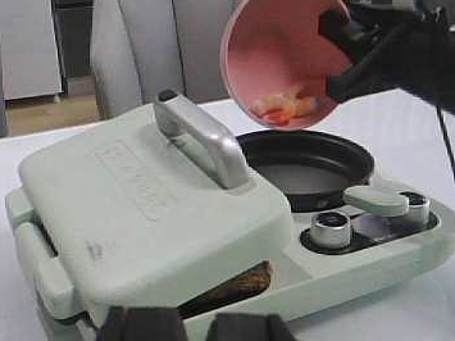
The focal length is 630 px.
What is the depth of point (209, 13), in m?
1.484
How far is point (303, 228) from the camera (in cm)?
55.4
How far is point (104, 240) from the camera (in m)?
0.464
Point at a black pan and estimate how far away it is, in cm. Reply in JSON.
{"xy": [309, 164], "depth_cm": 68.7}
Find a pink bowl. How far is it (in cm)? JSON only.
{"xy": [272, 46], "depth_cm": 58.5}
